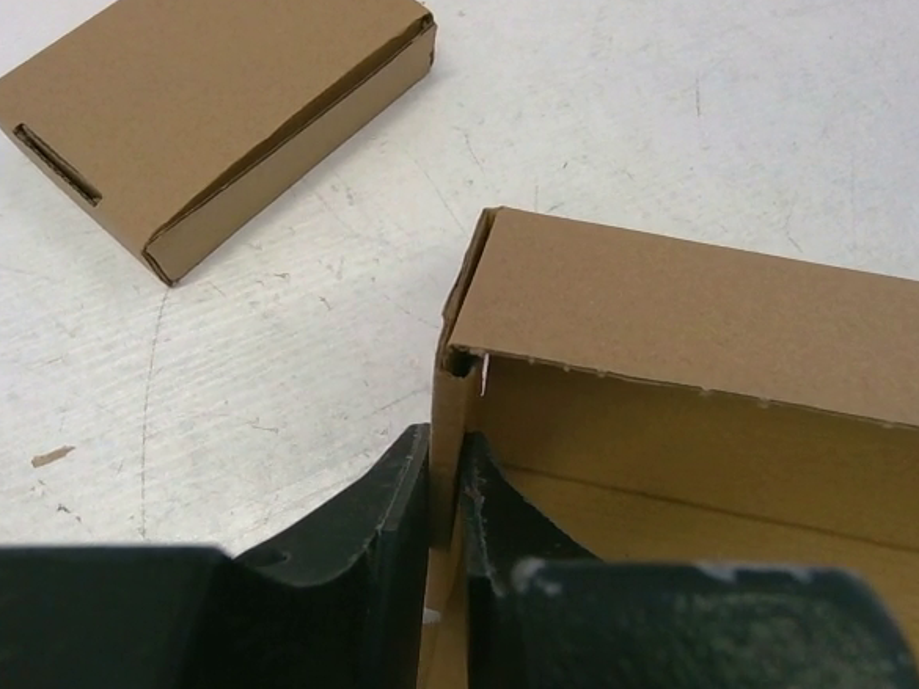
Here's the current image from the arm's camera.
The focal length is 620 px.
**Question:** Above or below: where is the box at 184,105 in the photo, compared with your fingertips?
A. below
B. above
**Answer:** B

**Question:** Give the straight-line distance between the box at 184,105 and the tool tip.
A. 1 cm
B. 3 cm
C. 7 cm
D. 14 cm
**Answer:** D

